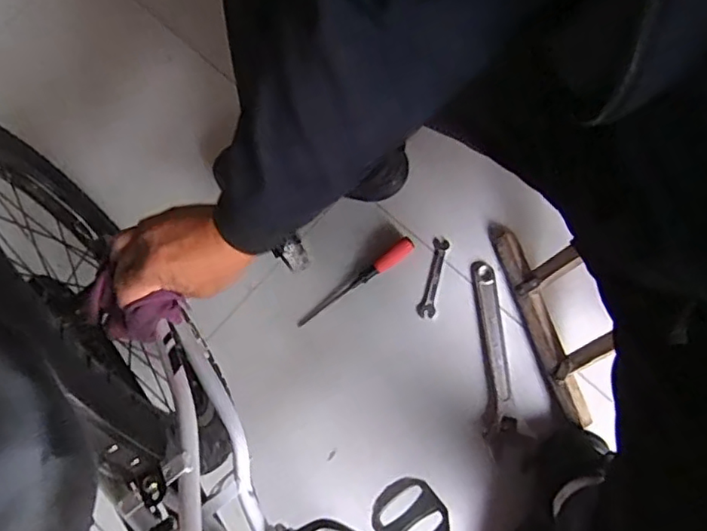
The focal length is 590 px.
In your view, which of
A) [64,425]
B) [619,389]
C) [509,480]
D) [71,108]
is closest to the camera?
[64,425]

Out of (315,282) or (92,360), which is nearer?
(92,360)

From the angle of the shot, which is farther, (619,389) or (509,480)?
(509,480)

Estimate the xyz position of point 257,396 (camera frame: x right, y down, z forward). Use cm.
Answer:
(-13.5, 18.4, 82.1)

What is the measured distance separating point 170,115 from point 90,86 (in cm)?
22.3

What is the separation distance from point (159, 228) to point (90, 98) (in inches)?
25.07

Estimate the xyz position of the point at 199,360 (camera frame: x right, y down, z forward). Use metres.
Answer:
(-0.165, 0.102, 0.626)

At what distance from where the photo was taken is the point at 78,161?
86.1cm

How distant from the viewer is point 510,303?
33.46 inches

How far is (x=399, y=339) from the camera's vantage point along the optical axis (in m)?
0.86

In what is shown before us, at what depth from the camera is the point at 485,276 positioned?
0.86 metres

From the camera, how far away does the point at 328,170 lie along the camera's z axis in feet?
1.46

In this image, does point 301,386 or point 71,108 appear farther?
point 71,108

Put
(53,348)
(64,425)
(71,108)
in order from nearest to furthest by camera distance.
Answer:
(64,425) < (53,348) < (71,108)

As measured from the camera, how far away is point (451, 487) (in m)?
0.80

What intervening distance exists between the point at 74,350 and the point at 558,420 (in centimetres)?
62.9

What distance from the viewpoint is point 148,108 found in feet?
2.96

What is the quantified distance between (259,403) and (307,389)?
0.07m

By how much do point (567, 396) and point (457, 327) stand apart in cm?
17.5

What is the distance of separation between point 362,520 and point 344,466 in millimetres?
75

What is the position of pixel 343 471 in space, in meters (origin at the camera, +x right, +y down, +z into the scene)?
(-0.014, 0.286, 0.809)

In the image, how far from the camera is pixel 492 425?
2.672 ft

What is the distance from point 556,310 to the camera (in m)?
0.82
